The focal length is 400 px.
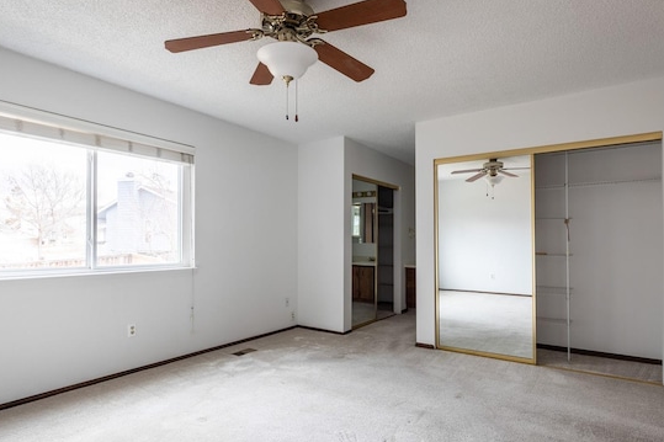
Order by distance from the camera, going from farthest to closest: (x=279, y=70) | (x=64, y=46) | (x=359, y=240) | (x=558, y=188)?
(x=359, y=240) → (x=558, y=188) → (x=64, y=46) → (x=279, y=70)

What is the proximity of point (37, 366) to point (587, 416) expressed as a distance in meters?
3.96

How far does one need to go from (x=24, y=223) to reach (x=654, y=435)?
4.54 m

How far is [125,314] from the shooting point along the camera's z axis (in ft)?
11.4

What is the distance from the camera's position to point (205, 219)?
4257 mm

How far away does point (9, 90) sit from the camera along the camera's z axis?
2842 mm

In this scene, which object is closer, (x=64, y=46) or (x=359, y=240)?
(x=64, y=46)

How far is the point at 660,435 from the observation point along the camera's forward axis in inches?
98.2

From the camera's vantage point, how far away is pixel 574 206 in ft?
14.1

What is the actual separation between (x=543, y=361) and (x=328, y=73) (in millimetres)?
3458

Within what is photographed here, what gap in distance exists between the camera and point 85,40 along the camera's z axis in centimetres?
270

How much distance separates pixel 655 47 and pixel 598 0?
37.9 inches

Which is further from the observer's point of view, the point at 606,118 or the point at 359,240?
the point at 359,240

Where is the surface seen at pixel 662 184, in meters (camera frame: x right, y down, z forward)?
(2.87, -0.32, 3.59)

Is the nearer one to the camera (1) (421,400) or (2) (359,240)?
(1) (421,400)

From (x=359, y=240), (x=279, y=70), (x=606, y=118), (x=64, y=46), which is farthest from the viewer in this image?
(x=359, y=240)

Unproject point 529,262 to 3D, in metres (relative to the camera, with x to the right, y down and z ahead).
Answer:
(1.99, 0.43, 4.11)

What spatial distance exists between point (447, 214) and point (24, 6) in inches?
156

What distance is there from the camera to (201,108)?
4.12m

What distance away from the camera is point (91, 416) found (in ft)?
8.55

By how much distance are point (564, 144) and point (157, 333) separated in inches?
168

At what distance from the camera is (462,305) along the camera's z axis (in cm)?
457

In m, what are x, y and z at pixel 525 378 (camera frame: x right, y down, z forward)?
(1.69, 1.38, 3.51)
